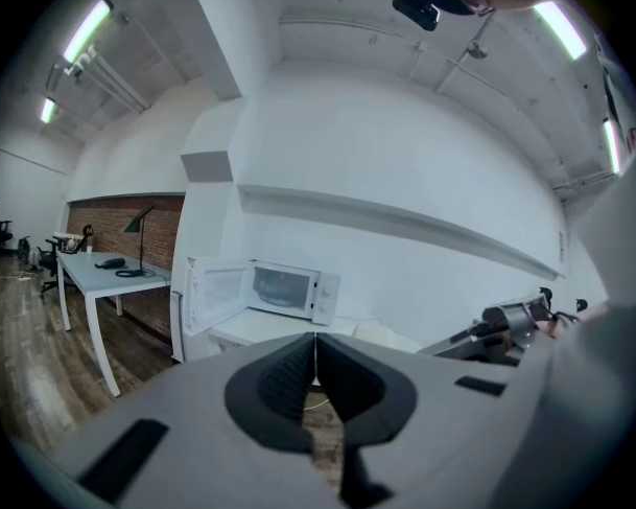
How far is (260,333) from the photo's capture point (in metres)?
0.523

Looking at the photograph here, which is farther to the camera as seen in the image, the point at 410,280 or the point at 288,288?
the point at 410,280

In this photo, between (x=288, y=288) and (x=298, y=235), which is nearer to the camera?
(x=288, y=288)

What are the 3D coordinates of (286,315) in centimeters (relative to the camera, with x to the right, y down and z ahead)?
(-15.5, 30.0, 74.3)

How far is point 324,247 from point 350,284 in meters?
0.311

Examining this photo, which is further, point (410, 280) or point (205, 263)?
point (410, 280)

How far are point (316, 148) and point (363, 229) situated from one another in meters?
0.624

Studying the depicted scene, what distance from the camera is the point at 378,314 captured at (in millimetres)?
1037

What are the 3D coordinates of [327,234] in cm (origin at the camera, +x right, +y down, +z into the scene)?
(6.3, -13.4, 105.3)

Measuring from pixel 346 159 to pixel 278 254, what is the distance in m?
0.769

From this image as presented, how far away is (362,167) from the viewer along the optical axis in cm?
91.4

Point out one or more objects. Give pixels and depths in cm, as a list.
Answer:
- microwave (287, 291): 76.1 cm

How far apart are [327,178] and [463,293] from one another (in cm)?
143.5

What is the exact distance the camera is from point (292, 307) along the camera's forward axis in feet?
2.440

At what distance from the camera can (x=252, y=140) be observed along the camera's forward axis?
92.0 centimetres

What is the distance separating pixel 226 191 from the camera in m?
0.881

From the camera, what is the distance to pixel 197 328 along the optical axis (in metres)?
0.393

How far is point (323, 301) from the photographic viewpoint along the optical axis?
691mm
